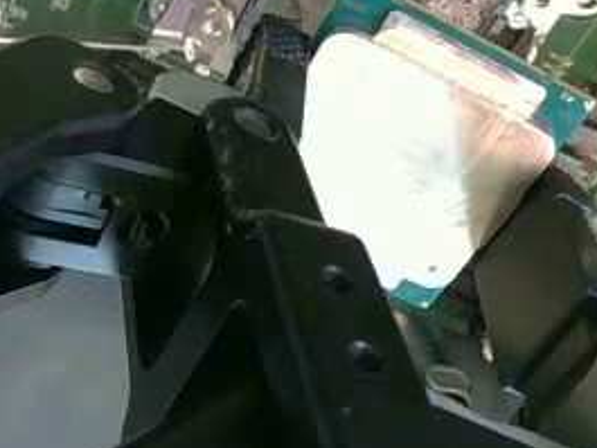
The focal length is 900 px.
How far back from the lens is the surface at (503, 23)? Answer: 0.226m
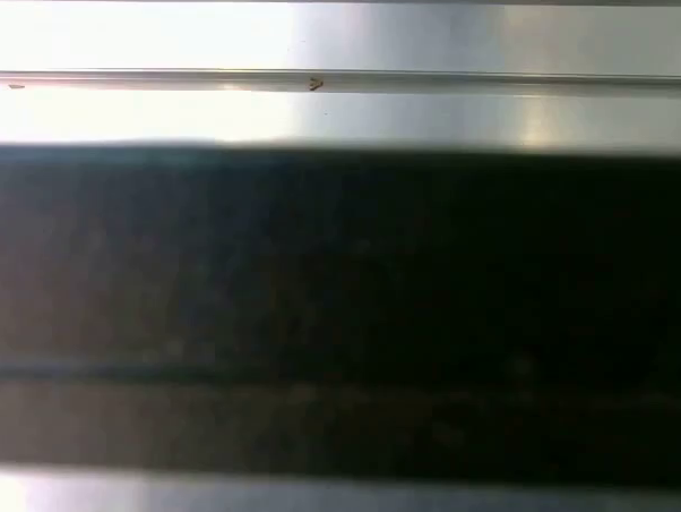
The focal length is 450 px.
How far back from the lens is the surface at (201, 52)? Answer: 0.196m
